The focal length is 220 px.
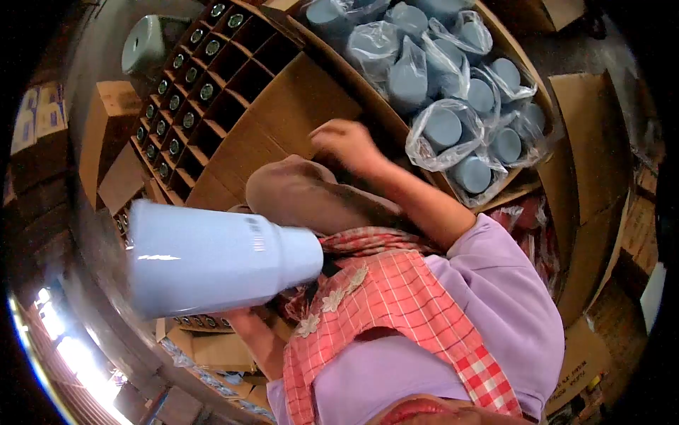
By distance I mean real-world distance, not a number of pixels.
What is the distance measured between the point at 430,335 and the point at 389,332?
46 millimetres

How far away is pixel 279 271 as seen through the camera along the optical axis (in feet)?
0.84

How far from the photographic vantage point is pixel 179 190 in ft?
2.03

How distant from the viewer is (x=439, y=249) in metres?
0.35

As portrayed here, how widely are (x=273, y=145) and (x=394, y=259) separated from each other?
431 millimetres

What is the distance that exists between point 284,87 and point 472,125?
0.47m

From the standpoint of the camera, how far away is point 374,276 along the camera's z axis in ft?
0.82

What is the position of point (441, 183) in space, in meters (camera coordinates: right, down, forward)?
(0.262, -0.076, 0.498)

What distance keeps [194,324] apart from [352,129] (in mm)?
1116

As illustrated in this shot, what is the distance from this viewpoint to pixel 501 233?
25.1cm

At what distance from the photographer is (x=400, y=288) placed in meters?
0.22

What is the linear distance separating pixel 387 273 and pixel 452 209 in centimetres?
14.5

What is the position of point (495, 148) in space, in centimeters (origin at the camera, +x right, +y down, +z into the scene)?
(39.7, -16.2, 42.4)

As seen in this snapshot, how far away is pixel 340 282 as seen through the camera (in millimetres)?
304

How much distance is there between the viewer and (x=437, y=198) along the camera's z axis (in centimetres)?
29.7

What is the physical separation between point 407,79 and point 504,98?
0.26 m

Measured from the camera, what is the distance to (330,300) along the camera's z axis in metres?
0.28

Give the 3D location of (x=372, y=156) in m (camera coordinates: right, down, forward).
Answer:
(0.053, -0.084, 0.310)
